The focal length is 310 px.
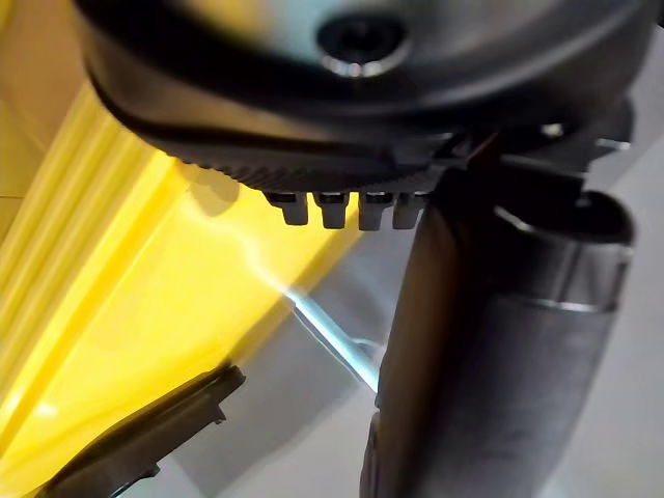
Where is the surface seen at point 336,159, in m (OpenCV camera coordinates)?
(-0.002, -0.020, 0.058)

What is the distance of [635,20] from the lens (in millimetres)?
40

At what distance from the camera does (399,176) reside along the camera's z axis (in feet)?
0.21

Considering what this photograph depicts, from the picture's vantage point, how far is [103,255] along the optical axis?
15.1 centimetres

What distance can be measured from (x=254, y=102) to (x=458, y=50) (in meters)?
0.03

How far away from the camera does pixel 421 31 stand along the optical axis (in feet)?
0.14

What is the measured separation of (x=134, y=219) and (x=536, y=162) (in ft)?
0.55

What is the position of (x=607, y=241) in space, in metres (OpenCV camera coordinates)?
(0.037, -0.003, 0.044)

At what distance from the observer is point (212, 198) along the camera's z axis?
0.18 m

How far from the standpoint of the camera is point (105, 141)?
5.27 inches

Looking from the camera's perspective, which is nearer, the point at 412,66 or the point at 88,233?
the point at 412,66

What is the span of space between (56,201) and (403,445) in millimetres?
180

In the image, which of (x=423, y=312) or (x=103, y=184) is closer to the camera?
(x=423, y=312)

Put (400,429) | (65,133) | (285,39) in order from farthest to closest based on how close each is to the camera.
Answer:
(65,133) → (400,429) → (285,39)

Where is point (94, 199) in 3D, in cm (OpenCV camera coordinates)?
(-11.5, -3.0, 14.1)

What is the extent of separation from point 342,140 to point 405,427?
5.8cm

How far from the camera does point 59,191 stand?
0.14m

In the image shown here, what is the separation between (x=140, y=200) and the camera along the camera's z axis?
144mm

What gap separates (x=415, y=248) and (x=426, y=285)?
0.01 metres

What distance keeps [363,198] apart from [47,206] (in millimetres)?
150

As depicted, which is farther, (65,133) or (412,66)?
(65,133)

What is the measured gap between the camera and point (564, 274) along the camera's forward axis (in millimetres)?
45

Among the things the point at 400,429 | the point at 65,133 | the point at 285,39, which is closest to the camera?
the point at 285,39
